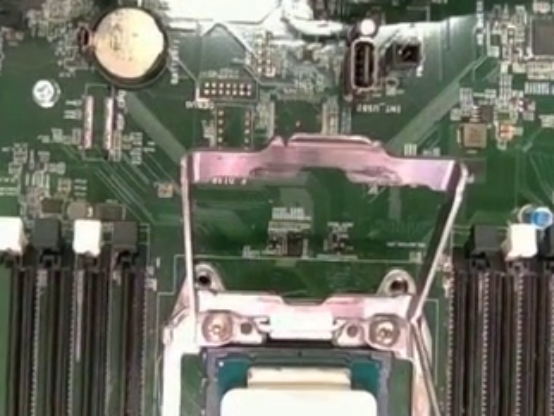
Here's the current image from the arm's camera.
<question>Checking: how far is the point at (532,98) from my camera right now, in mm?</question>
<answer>200 mm</answer>
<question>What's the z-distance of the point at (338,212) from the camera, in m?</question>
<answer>0.196 m</answer>
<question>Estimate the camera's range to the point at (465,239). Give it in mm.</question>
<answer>196 mm</answer>
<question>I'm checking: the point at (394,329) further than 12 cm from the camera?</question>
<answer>yes</answer>
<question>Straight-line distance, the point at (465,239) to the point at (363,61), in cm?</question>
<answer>5.8 cm</answer>
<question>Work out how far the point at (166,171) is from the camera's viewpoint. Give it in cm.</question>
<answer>19.4 cm</answer>
